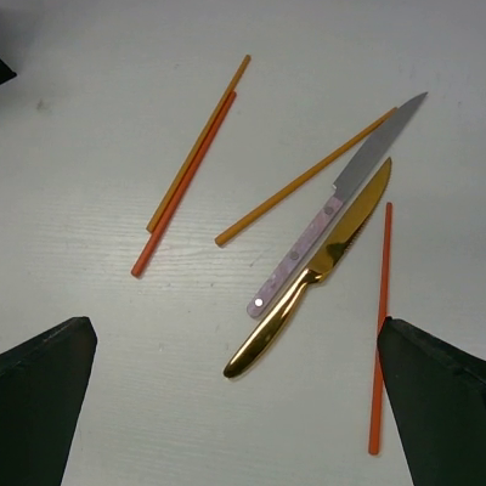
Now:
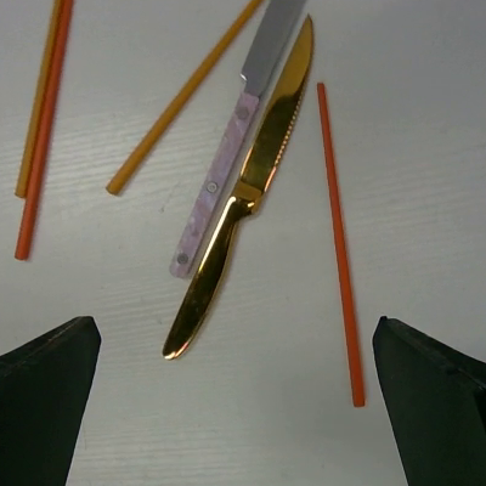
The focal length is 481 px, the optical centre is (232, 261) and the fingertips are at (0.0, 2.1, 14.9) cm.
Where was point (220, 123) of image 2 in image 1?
[310, 214]
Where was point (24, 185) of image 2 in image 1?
[154, 224]
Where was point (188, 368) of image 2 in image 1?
[241, 391]
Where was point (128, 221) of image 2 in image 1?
[223, 267]
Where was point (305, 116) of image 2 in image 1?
[374, 224]
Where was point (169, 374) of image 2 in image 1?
[224, 392]
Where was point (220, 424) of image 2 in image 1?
[255, 445]
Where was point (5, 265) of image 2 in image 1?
[120, 277]
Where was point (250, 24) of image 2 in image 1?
[347, 154]
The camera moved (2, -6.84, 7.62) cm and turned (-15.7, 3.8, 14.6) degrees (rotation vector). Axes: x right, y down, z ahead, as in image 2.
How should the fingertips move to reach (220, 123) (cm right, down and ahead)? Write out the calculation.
In image 1: (310, 214)
Lens distortion: small
Corrected for the turn = (310, 214) rotated by (15.7, -3.8, -14.6) degrees = (249, 60)
Parallax in y = 60 - 123 = -63 px
Pixels from centre = 60 - 261 = -201 px
Depth = (focal length × move down - pixels from centre × move ahead) / parallax = (481 × (-6.84) - (-201) × 7.62) / (-63) = (-3290.04 - (-1531.62)) / (-63) = -1758.42 / (-63) = 27.9 cm
Right of the camera = (x - centre x) × depth / focal length = (220 - 232) × 27.9 / 481 = -0.7 cm
Down from the camera = (y - centre y) × depth / focal length = (123 - 261) × 27.9 / 481 = -8.0 cm
From the fingertips = (right, down, depth) - fingertips = (-0.7, -8.0, 27.9) - (0.0, 2.1, 14.9) = (-0.7, -10.1, 13.0) cm
Between the fingers? no
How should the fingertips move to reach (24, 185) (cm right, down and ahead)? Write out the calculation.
In image 1: (154, 224)
Lens distortion: small
Corrected for the turn = (154, 224) rotated by (15.7, -3.8, -14.6) degrees = (91, 112)
Parallax in y = 112 - 185 = -73 px
Pixels from centre = 112 - 261 = -149 px
Depth = (focal length × move down - pixels from centre × move ahead) / parallax = (481 × (-6.84) - (-149) × 7.62) / (-73) = (-3290.04 - (-1135.38)) / (-73) = -2154.66 / (-73) = 29.5 cm
Right of the camera = (x - centre x) × depth / focal length = (24 - 232) × 29.5 / 481 = -12.8 cm
Down from the camera = (y - centre y) × depth / focal length = (185 - 261) × 29.5 / 481 = -4.7 cm
From the fingertips = (right, down, depth) - fingertips = (-12.8, -4.7, 29.5) - (0.0, 2.1, 14.9) = (-12.8, -6.8, 14.6) cm
Between the fingers? no
